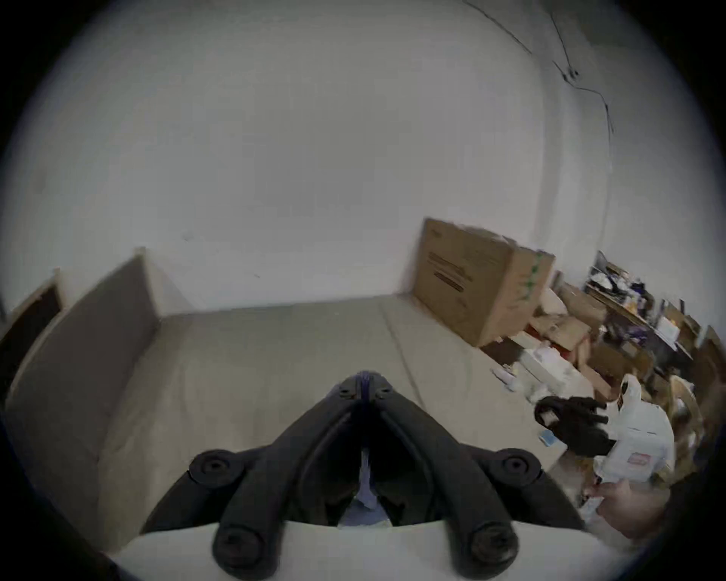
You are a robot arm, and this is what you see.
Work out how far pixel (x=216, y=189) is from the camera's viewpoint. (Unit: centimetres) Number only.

73.0

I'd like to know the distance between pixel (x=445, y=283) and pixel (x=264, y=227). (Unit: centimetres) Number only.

94.4

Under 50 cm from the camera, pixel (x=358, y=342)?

no

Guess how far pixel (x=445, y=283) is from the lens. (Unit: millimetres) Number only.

1087

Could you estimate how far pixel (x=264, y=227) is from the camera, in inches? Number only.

35.2

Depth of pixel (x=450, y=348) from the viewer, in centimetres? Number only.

88.7

